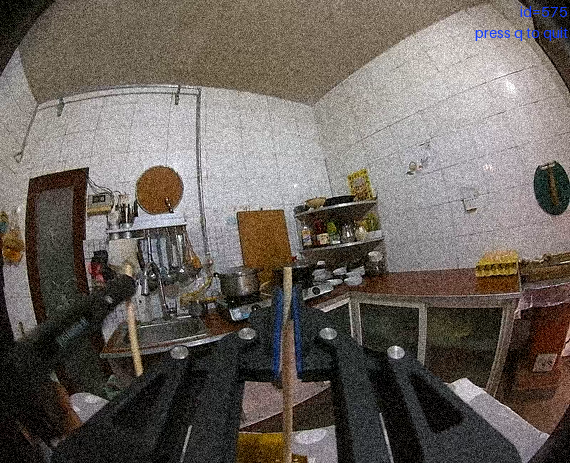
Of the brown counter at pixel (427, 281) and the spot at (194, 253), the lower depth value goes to the brown counter at pixel (427, 281).
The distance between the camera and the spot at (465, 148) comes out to 1.1 meters.
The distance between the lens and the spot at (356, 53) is 1.4 meters.
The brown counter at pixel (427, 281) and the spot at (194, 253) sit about 1.6 meters from each other.
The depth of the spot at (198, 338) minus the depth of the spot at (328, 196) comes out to -1.4 meters.
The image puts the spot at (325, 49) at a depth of 1.4 meters.
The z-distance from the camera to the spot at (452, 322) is 0.8 meters.
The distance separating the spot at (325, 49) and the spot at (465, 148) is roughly 1.4 meters.
